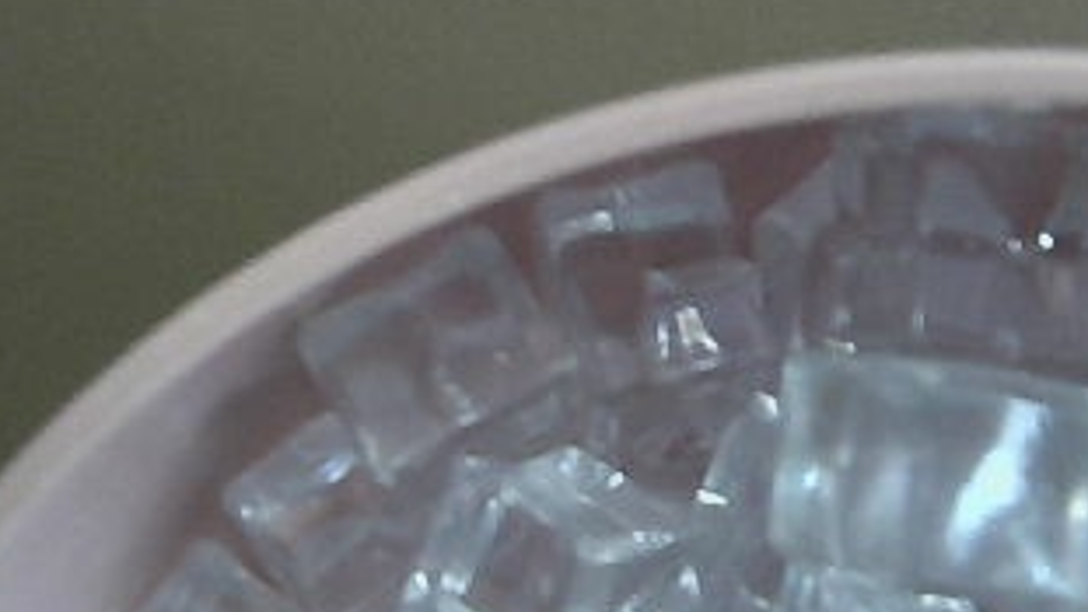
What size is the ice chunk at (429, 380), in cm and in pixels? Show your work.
Actual size ≈ 2.4 cm
Edge pixels: (352, 425), (543, 315)
Size in the image = √((543 − 352)² + (425 − 315)²) = 220 px
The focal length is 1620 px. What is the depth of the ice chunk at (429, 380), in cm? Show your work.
Distance from the camera = focal length × actual size / size in the image = 1620 × 2.4 / 220 = 17.7 cm
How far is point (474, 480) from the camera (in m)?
0.176
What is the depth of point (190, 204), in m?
0.222
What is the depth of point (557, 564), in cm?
17.6
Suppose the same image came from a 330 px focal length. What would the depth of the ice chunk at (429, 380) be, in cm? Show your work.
Distance from the camera = focal length × actual size / size in the image = 330 × 2.4 / 220 = 3.6 cm
